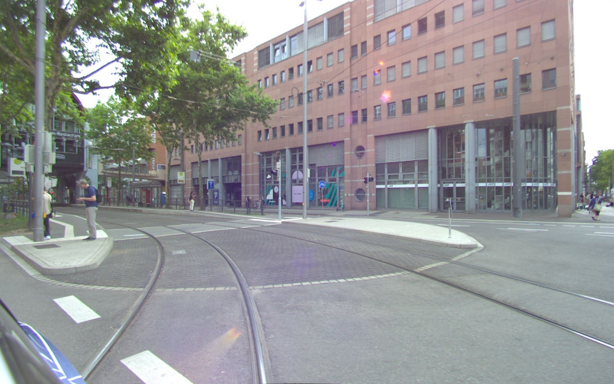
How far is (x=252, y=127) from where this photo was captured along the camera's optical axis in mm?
41548

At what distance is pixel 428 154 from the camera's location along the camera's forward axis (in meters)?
26.4

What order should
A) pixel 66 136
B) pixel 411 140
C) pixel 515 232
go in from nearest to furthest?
pixel 515 232, pixel 411 140, pixel 66 136

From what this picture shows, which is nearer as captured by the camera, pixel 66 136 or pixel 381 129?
pixel 381 129

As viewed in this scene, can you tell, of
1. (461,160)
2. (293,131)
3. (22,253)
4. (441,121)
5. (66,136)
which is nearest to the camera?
(22,253)

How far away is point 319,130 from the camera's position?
3363 cm

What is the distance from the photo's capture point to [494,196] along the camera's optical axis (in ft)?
91.5

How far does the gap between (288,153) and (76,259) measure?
30570 mm

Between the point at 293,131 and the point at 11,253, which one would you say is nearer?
the point at 11,253

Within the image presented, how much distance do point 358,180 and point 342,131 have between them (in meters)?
5.11

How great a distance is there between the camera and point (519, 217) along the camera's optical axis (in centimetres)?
1959

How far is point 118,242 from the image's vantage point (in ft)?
35.3

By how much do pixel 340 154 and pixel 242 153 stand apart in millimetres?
15632

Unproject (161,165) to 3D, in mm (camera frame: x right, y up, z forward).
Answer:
(-29196, 5114, 66056)

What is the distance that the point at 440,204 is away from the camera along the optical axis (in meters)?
26.6

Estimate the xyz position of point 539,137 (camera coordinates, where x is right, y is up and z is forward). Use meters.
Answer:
(18.47, 4.07, 24.83)

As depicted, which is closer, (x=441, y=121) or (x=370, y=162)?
(x=441, y=121)

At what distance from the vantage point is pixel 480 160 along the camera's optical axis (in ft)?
87.8

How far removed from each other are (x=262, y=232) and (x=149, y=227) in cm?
698

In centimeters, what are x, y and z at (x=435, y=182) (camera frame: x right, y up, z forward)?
(1079, 66, 2584)

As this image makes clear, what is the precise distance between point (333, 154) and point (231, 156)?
56.9 feet

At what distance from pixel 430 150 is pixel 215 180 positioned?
3173cm

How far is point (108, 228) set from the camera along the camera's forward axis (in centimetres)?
1557
